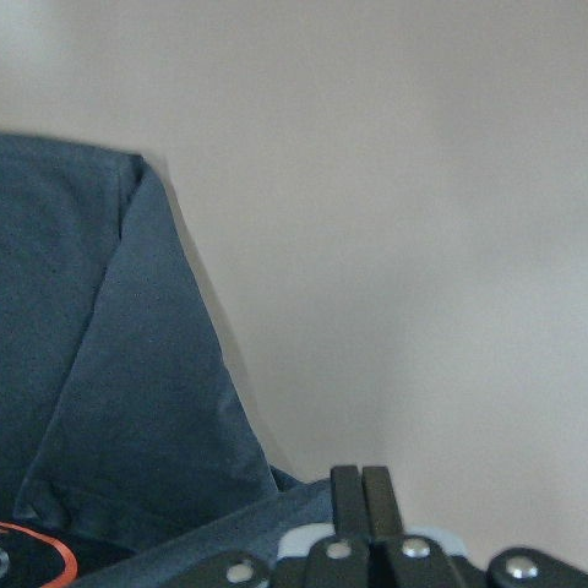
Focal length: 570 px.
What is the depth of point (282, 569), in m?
0.11
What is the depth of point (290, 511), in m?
0.20
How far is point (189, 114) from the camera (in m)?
0.37
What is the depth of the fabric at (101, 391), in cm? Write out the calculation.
Actual size: about 23.5 cm
Edges: (101, 150), (101, 540)
Size in the image = 540 - 150 = 390 px
Depth = focal length * actual size / size in the image = 570 * 23.5 / 390 = 34.3 cm
